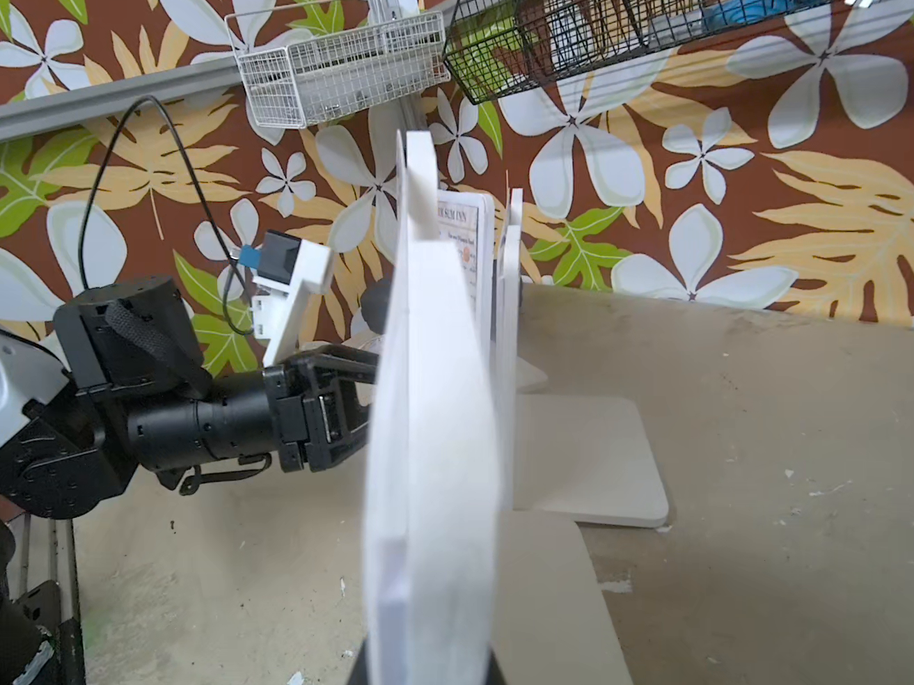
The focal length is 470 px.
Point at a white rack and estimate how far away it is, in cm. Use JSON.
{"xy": [309, 81], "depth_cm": 58.0}
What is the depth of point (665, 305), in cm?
60.3
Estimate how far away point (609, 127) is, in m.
0.61
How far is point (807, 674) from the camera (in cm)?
24.7
